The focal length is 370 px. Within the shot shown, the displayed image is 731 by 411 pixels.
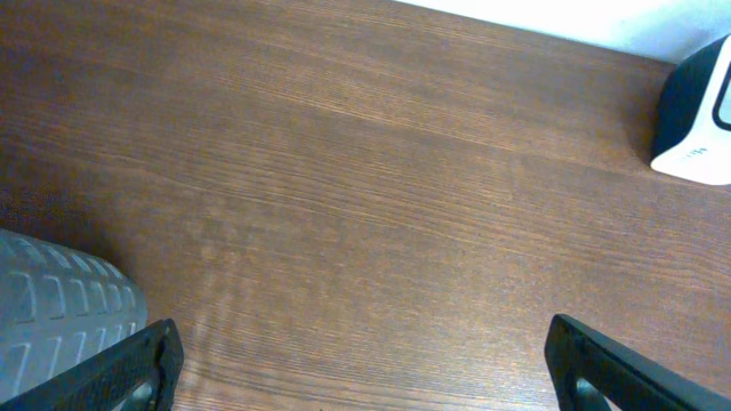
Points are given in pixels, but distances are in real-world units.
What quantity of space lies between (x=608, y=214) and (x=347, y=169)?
0.273m

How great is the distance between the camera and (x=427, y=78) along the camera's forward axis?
0.400 metres

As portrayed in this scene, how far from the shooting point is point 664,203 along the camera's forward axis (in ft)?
1.275

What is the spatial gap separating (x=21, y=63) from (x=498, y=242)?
50.7 cm

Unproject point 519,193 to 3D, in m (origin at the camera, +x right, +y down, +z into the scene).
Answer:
(0.155, -0.013, 0.378)

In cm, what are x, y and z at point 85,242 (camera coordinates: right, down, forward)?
(-25.6, 3.3, 33.4)

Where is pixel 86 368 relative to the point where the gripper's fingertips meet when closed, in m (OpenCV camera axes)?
(-0.050, -0.004, -0.028)

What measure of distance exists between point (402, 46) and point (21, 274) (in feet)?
1.222

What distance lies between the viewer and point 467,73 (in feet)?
1.328

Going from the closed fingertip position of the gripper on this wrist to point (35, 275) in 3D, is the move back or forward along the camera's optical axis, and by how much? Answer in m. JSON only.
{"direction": "forward", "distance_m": 0.103}

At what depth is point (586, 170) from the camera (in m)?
0.390

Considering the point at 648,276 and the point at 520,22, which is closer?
the point at 648,276

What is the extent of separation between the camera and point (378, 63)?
39.9 centimetres

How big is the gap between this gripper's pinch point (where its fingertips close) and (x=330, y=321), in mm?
252

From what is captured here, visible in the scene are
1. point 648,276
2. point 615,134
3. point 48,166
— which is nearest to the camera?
point 48,166

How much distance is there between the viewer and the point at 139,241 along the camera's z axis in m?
0.338

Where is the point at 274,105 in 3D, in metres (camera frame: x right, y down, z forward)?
(-0.095, -0.103, 0.379)

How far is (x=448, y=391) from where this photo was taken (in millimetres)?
330

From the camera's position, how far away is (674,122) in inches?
14.68

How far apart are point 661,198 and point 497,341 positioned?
0.239m

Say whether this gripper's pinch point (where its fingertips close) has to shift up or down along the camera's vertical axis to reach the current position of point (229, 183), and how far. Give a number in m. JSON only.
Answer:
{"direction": "up", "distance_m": 0.056}

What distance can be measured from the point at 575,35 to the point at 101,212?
1.743ft

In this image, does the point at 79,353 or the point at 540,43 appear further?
the point at 540,43

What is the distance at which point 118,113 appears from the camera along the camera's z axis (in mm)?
363

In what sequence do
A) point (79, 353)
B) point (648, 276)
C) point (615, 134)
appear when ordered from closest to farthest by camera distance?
point (79, 353) < point (648, 276) < point (615, 134)

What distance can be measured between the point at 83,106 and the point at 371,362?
37.2 cm

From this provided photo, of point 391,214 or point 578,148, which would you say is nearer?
point 391,214
